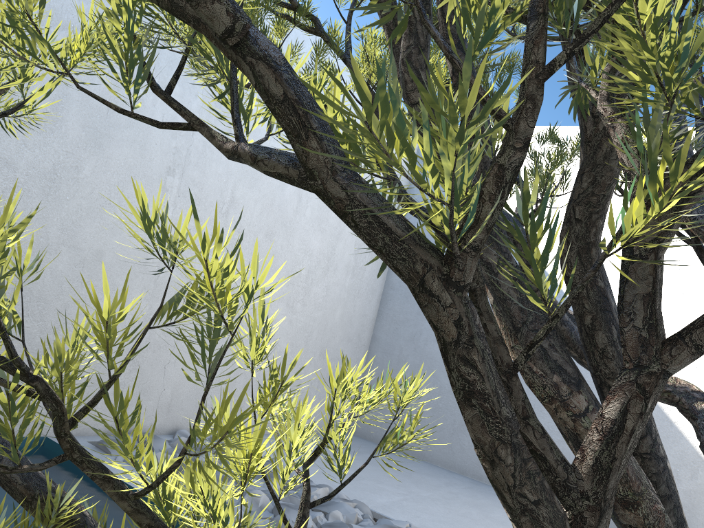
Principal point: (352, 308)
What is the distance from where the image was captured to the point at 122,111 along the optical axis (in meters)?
0.27

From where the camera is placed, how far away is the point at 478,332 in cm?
22

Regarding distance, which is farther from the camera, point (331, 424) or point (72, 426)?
point (331, 424)

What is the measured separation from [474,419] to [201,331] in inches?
5.0

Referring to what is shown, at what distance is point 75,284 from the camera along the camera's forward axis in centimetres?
299

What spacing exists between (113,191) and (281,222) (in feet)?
4.14

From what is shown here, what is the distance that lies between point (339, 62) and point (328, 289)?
162 cm

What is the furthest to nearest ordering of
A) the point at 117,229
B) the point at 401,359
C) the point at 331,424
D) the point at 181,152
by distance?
the point at 401,359 > the point at 181,152 > the point at 117,229 > the point at 331,424

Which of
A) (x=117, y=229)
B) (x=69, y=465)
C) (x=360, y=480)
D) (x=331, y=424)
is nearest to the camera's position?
(x=331, y=424)

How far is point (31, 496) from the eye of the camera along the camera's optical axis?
0.36m

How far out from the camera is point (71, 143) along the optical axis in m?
2.85

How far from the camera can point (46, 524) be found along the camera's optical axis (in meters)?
0.37

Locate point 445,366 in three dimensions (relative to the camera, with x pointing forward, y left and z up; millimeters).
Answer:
(224, -35, -22)

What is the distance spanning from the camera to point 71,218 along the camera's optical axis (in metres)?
2.92

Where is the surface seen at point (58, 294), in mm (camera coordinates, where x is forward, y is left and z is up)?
(2933, 1417, 65)

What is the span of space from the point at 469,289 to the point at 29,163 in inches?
117

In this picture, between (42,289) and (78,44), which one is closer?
(78,44)

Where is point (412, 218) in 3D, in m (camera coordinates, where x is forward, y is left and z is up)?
(5.22, -0.52, 0.77)

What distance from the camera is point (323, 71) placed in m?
1.07

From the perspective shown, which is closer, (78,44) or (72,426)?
(72,426)

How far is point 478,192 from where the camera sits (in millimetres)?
199

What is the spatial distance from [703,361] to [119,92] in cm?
376

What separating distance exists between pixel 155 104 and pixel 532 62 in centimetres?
332
